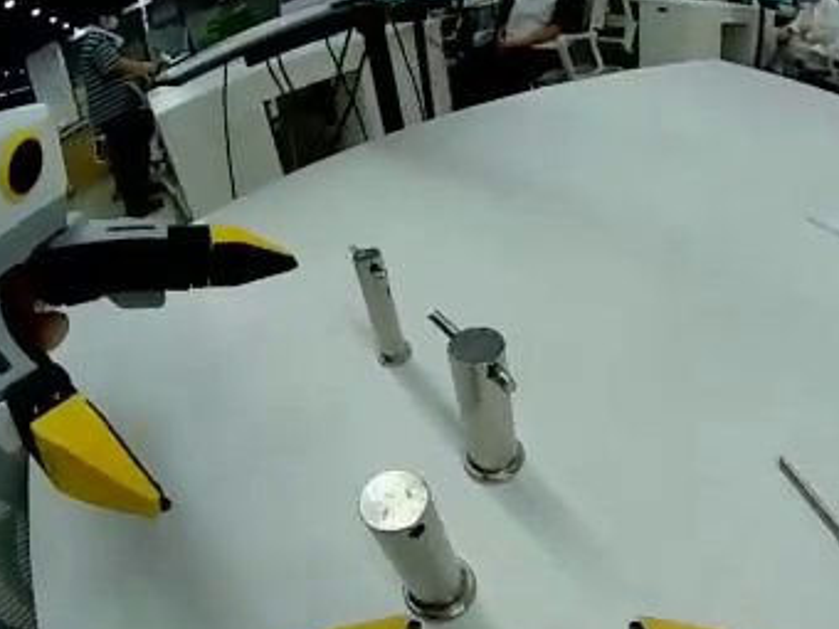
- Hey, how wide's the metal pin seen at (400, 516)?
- 18 mm
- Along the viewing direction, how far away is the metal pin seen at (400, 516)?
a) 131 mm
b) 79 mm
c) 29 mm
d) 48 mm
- a) 131 mm
